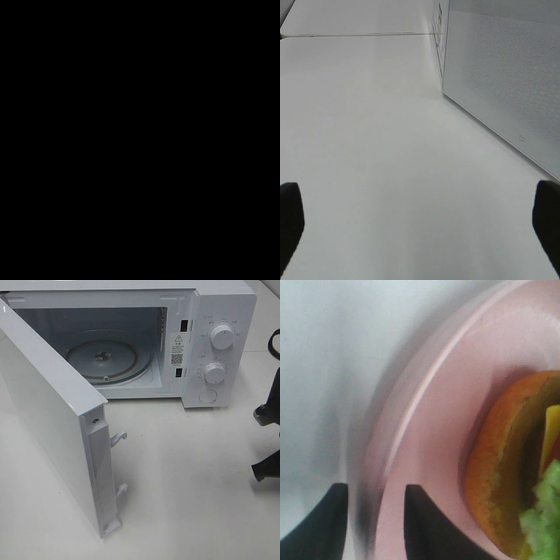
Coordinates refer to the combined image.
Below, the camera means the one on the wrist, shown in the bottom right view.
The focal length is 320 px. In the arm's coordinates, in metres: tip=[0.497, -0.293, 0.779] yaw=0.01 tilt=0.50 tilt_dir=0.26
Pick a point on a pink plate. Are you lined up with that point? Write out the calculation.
Pink plate: at (431, 409)
Going straight down, the gripper lands at: (357, 487)
Offset right in the picture ≈ 0.034 m
Offset up in the picture ≈ 0.031 m
Picture right, in the arm's axes = (cos(yaw), sin(yaw)) = (cos(0.01), sin(0.01)) = (1.000, 0.010)
Picture up, in the arm's axes = (-sin(yaw), cos(yaw)) = (-0.010, 1.000)
Move = offset right × picture right + offset up × picture up = 0.034 × (1.000, 0.010) + 0.031 × (-0.010, 1.000) = (0.034, 0.031) m
Target = tip + move = (0.497, -0.293) + (0.034, 0.031) = (0.531, -0.262) m
Distance to move = √(0.034² + 0.031²) = 0.046 m
Lined up (within 0.02 m)? 0.046 ≥ 0.02, so no
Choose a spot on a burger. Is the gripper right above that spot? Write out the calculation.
Burger: at (535, 493)
Going straight down, the gripper lands at: (357, 487)
Offset right in the picture ≈ 0.064 m
Offset up in the picture ≈ -0.002 m
Picture right, in the arm's axes = (cos(yaw), sin(yaw)) = (cos(0.01), sin(0.01)) = (1.000, 0.010)
Picture up, in the arm's axes = (-sin(yaw), cos(yaw)) = (-0.010, 1.000)
Move = offset right × picture right + offset up × picture up = 0.064 × (1.000, 0.010) + (-0.002) × (-0.010, 1.000) = (0.064, -0.001) m
Target = tip + move = (0.497, -0.293) + (0.064, -0.001) = (0.561, -0.294) m
Distance to move = √(0.064² + (-0.001)²) = 0.064 m
Lined up (within 0.02 m)? 0.064 ≥ 0.02, so no
